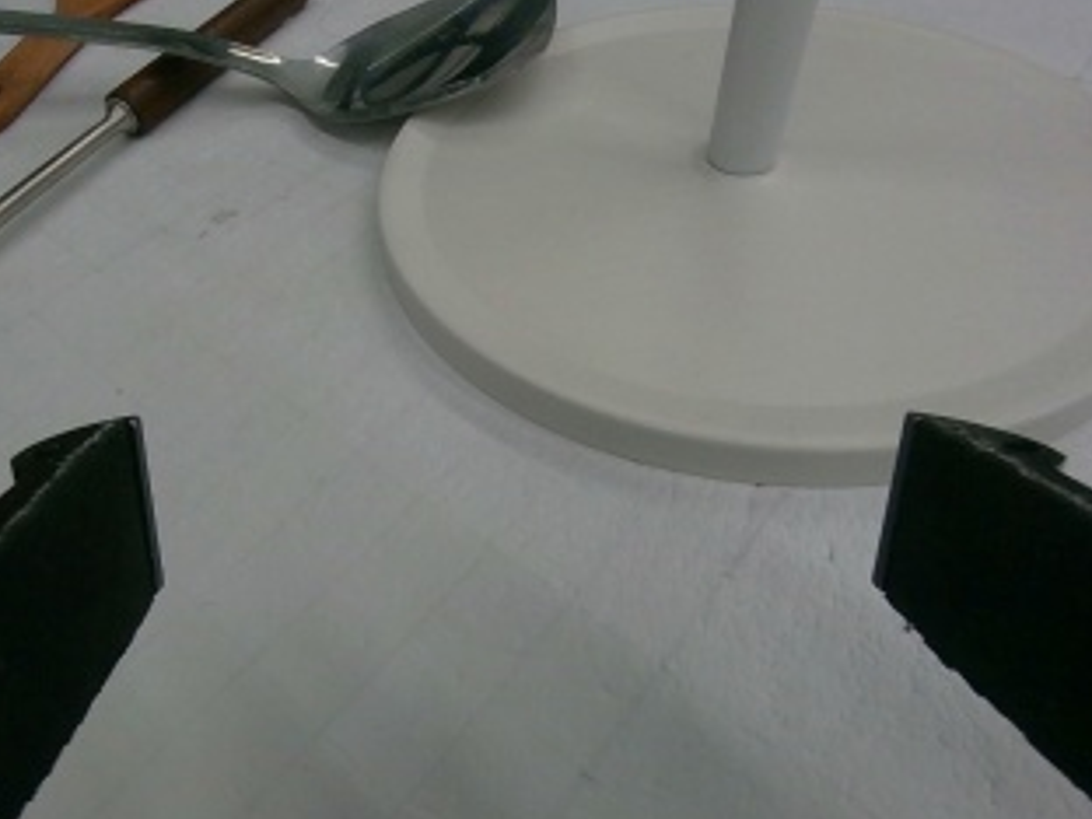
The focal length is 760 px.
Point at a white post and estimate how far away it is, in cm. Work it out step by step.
Location: (764, 89)
Edge pixels: (721, 73), (793, 88)
Span in pixels = sqrt((793 - 721)**2 + (88 - 73)**2) = 74 px
Physical span ~ 1.8 cm
Depth = focal length * physical span / span in pixels = 760 * 1.8 / 74 = 18.5 cm
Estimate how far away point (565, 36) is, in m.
0.276
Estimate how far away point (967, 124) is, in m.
0.213
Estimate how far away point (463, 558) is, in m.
0.153
